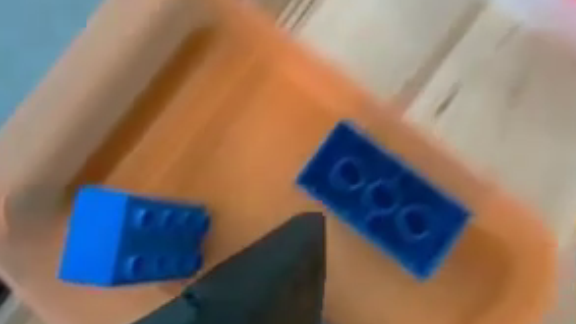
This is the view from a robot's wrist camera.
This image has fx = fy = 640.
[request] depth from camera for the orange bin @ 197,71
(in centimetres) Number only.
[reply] 29.8
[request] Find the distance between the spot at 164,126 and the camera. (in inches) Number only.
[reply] 11.8
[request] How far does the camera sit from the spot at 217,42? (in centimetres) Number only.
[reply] 29.5
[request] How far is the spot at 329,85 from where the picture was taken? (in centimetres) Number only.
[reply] 24.0
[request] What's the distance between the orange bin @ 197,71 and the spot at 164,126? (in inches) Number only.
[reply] 1.1
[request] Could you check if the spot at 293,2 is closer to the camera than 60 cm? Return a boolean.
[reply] True
